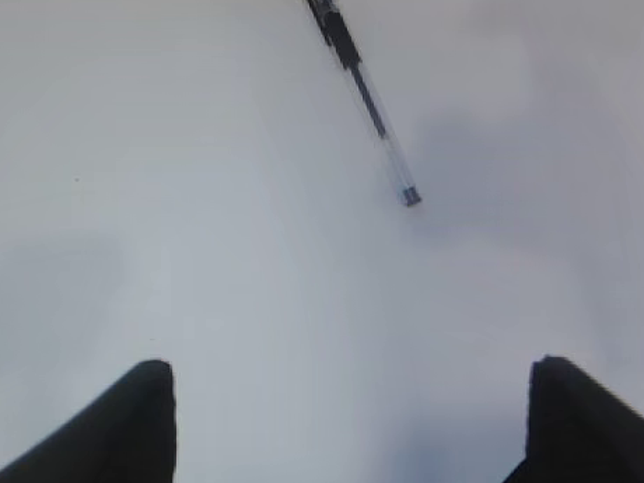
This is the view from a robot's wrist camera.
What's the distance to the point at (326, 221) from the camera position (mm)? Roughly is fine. about 361 millimeters
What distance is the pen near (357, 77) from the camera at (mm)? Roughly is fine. about 370 millimeters
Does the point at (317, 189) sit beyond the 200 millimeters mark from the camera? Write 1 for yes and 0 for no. 1
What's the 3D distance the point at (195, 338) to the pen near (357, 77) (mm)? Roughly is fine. about 162 millimeters
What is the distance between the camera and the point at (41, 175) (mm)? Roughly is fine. about 361 millimeters
